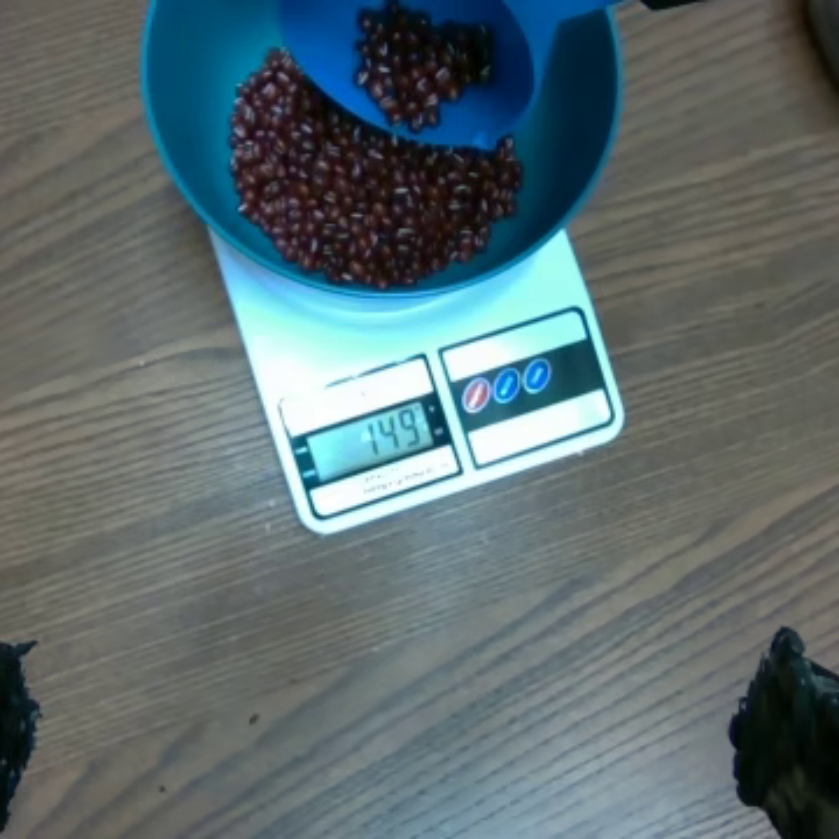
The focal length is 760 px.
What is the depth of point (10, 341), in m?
0.346
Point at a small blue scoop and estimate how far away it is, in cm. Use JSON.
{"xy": [322, 33], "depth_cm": 28.7}
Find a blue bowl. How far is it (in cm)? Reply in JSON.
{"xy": [208, 36], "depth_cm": 29.2}
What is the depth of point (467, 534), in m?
0.349
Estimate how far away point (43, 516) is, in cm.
33.8
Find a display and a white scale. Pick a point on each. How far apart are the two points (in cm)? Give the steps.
Display: at (385, 434), depth ≈ 33.4 cm
White scale: at (436, 392), depth ≈ 33.6 cm
Gap in the image plane ≈ 2.9 cm
Depth gap = 33.6 - 33.4 = 0.2 cm
Total distance = sqrt(gap in the image plane^2 + depth gap^2) = sqrt(2.9^2 + 0.2^2) = 2.9 cm
